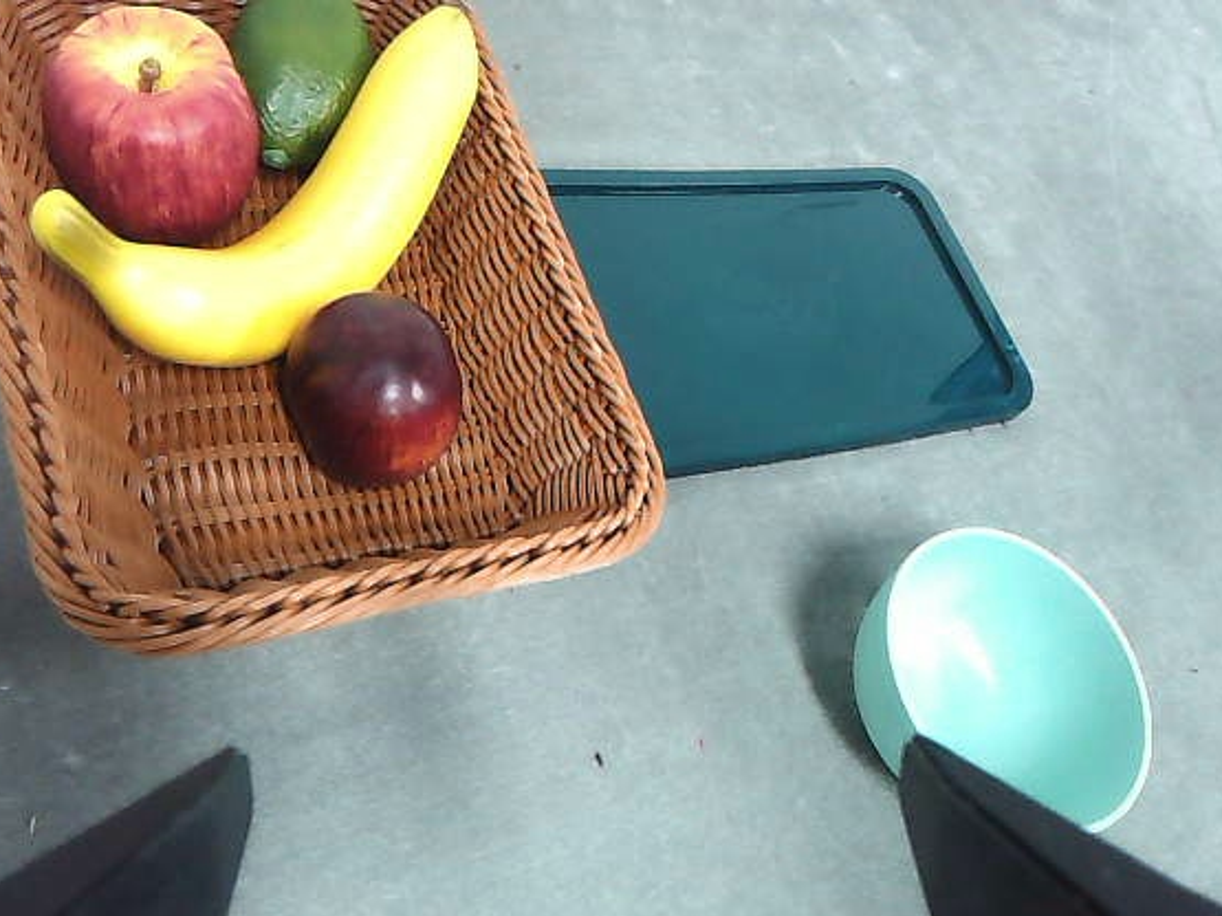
Q: If someone looks at a mirrored copy of this photo, which side, right or left, should they search for the banana?
A: right
Q: Scanning this photo from top to bottom, which do you reach first, the banana or the plum?
A: the banana
